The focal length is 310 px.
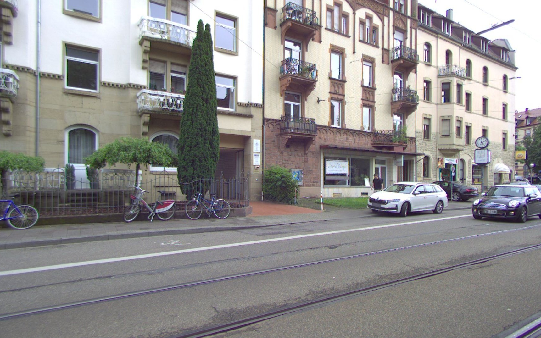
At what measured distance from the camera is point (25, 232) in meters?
7.63

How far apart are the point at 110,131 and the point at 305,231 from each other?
11.4 meters

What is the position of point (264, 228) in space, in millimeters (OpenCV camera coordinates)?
(-189, 1741, 9326)

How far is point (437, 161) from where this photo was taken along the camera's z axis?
30.1m

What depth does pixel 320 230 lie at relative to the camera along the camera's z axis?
29.0ft

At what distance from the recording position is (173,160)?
42.0ft

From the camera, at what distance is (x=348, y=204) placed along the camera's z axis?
16.1 m

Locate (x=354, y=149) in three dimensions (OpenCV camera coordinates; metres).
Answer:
(6.54, -1.46, 24.33)

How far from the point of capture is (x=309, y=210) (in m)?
13.9

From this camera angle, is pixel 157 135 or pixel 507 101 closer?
pixel 157 135

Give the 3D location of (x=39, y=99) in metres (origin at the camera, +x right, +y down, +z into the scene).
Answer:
(-10.28, -2.96, 13.64)

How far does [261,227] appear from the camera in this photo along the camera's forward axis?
32.2ft

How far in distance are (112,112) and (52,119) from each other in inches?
99.2

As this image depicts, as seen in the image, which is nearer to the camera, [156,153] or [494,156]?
[156,153]

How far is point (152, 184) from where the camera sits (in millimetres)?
15741

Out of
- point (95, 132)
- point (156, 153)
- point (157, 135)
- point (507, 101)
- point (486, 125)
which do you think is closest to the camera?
point (156, 153)

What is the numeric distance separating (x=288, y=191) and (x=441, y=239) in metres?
9.98

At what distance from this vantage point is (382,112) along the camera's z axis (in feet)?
86.6

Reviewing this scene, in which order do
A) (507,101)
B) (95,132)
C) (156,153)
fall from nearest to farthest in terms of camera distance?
(156,153), (95,132), (507,101)

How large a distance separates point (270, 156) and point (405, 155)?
47.2 feet

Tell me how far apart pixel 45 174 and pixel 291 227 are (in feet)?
37.8

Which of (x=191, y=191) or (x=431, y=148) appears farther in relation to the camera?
(x=431, y=148)

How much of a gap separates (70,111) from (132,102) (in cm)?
271
